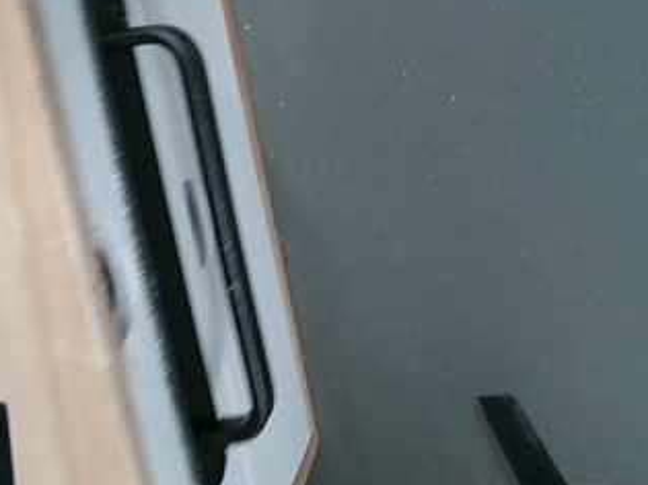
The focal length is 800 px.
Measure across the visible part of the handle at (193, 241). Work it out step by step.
Actual span ≈ 16.8 cm
Opposite edges: (143, 28), (240, 440)
Apparent span = √((240 - 143)² + (440 - 28)²) = 423 px
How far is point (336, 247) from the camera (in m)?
0.466
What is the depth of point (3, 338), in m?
0.264
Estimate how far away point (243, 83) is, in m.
0.448
